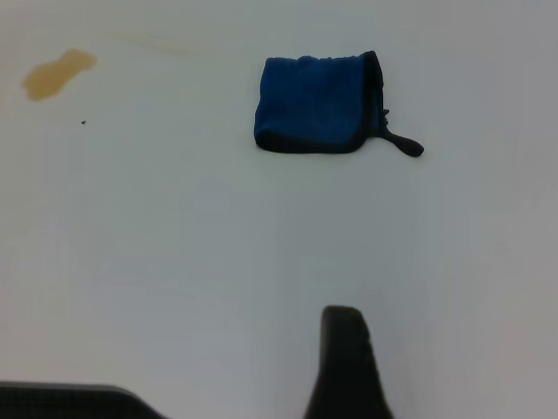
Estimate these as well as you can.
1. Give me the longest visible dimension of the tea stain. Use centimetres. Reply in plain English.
My estimate is 7.8 cm.
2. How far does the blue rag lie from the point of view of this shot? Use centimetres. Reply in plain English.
Somewhere near 58.6 cm.
